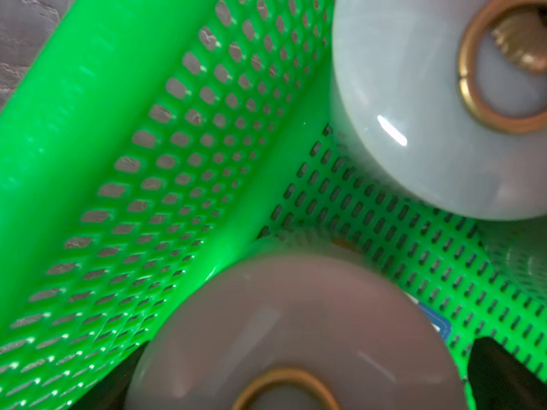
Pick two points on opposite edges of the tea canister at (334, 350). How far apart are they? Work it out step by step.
Physical size ~ 7.0 cm
Edges: (146, 350), (448, 350)
Size in pixels = 448 - 146 = 302 px
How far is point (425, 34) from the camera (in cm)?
6.7
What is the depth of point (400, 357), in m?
0.067
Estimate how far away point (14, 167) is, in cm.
6.5
